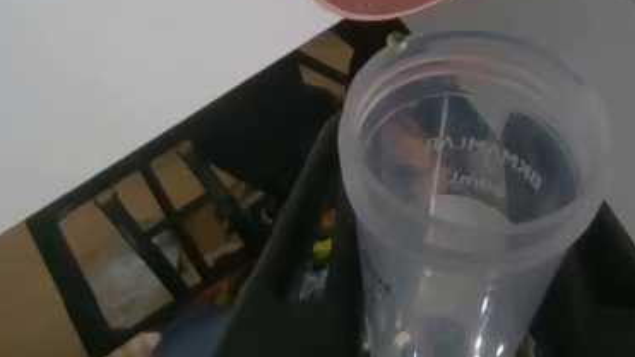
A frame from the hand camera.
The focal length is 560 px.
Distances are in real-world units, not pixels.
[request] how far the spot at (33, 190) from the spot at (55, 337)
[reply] ~106.1 cm
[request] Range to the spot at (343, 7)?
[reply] The depth is 22.4 cm.
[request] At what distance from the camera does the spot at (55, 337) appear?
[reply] 128.6 cm from the camera.
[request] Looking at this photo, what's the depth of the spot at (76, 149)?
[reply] Estimated at 34.3 cm.
